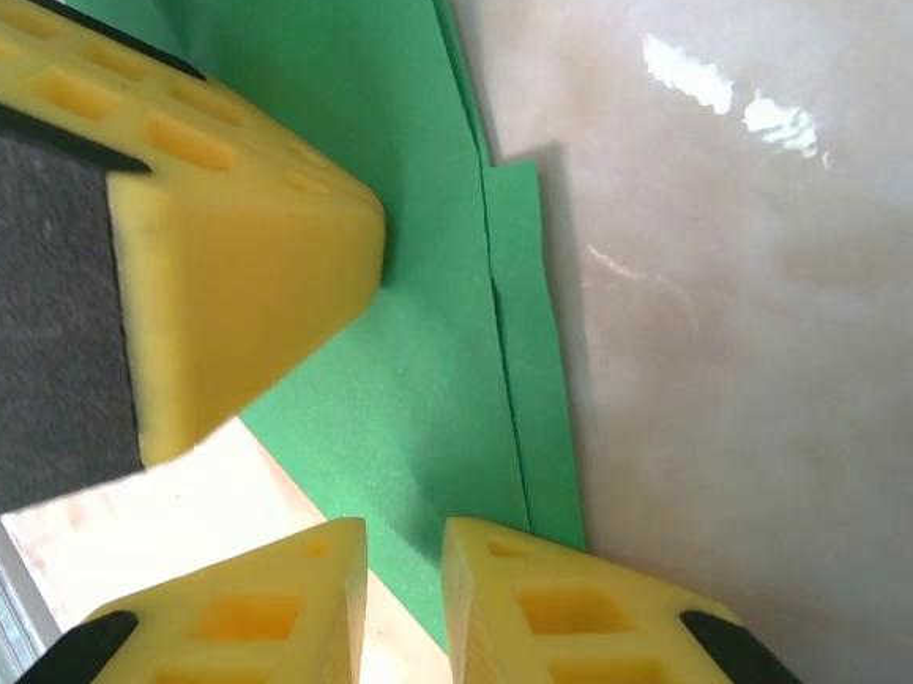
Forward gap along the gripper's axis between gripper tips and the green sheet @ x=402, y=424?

Approx. 0.4 inches.

